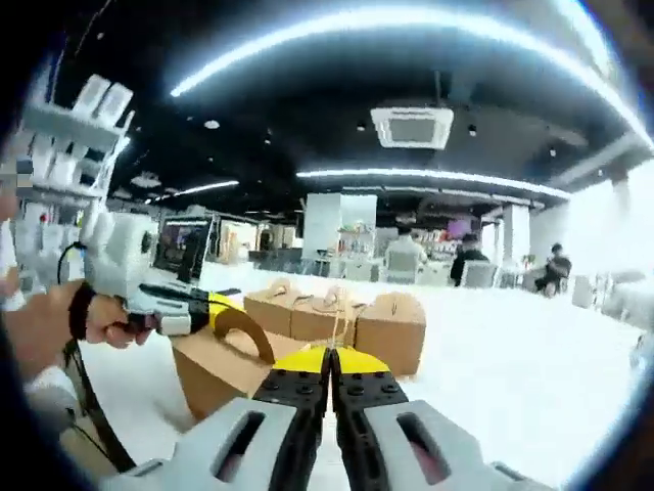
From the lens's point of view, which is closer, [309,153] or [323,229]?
[309,153]

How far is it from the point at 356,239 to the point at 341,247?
1.016 feet

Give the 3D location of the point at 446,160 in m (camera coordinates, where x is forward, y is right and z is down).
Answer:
(3.039, 1.937, -1.459)

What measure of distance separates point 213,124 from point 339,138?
1.964 meters

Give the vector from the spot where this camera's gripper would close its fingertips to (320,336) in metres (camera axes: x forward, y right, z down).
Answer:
(0.166, -0.026, 0.073)

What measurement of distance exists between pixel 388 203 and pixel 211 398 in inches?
216.36

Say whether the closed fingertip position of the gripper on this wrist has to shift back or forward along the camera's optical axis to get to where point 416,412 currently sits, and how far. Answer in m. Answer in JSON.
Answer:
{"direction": "back", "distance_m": 0.079}

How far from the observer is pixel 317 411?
0.058m

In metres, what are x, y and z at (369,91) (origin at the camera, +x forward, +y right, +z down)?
(1.889, 0.426, -1.700)

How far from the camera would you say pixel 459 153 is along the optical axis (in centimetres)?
273.6

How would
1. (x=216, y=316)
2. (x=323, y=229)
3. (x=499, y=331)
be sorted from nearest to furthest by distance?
1. (x=216, y=316)
2. (x=499, y=331)
3. (x=323, y=229)

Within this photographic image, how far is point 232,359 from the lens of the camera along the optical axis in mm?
143

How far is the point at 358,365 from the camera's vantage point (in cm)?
8.8

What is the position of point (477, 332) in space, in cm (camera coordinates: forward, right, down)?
(38.9, 34.3, 20.0)

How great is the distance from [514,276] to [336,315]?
4027 mm

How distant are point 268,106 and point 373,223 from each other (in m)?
2.808

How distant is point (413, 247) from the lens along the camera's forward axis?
8.749 ft

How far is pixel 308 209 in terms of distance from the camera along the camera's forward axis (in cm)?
520.2

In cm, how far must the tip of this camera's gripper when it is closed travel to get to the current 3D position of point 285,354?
7.8

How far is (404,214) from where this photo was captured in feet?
16.924

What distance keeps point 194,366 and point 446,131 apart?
281.9cm

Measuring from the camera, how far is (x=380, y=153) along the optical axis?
3.264 m

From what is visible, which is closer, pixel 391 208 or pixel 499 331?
pixel 499 331

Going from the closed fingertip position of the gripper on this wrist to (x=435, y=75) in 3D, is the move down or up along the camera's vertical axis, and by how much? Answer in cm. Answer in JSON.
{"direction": "up", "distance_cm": 172.8}

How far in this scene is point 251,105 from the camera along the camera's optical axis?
2.224 metres

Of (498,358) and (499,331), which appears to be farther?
(499,331)

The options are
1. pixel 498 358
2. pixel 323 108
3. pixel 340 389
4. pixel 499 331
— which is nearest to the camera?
pixel 340 389
